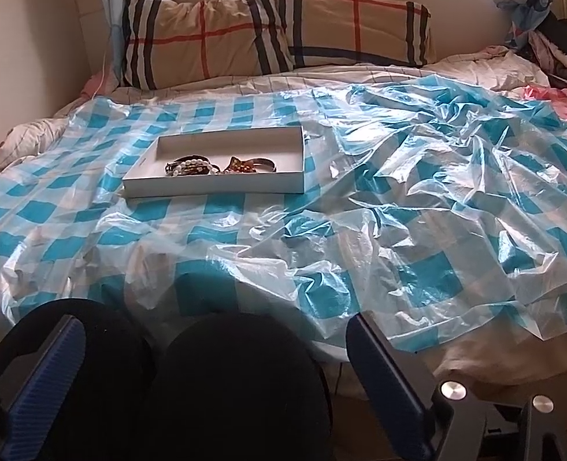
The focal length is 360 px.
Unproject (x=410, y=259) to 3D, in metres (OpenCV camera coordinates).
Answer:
(0.134, 0.030, 0.354)

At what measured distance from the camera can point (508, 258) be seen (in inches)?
12.05

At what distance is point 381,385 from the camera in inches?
3.61

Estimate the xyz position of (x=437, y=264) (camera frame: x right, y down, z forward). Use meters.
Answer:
(0.159, 0.034, 0.338)

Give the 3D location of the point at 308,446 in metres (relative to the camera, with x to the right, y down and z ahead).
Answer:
(0.021, 0.131, 0.189)

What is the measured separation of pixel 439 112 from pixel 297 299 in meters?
0.651

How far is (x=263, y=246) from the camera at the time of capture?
0.373m

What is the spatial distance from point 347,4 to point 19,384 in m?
1.403

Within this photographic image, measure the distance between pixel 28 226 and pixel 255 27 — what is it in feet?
3.385

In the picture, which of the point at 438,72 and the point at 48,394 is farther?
the point at 438,72

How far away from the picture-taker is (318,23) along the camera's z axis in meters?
1.133

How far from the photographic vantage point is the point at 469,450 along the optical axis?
5.8 centimetres

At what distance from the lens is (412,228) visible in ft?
1.250

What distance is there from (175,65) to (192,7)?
9.95 inches

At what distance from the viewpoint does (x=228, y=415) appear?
0.208m

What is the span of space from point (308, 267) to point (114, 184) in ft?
1.377

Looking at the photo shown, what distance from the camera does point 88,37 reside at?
126.4cm

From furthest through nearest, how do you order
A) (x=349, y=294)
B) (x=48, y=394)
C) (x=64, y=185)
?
(x=64, y=185), (x=349, y=294), (x=48, y=394)

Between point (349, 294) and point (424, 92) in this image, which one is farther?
point (424, 92)

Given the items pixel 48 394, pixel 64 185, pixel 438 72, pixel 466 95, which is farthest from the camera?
pixel 438 72

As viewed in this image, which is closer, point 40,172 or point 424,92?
point 40,172

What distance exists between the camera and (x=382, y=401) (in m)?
0.090

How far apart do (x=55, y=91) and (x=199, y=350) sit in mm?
1355
